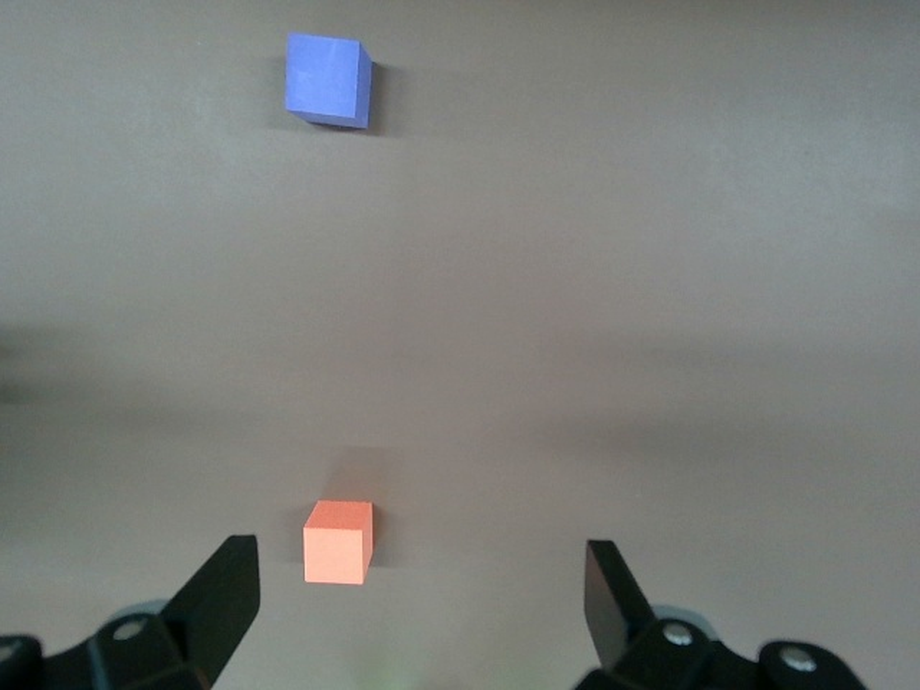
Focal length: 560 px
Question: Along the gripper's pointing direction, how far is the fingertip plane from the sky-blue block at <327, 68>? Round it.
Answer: 33 cm

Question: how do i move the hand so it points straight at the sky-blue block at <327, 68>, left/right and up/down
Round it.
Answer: left by 10 cm and up by 26 cm

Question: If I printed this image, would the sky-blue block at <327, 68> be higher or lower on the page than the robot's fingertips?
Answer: higher

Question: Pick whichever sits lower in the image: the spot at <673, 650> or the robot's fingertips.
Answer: the spot at <673, 650>

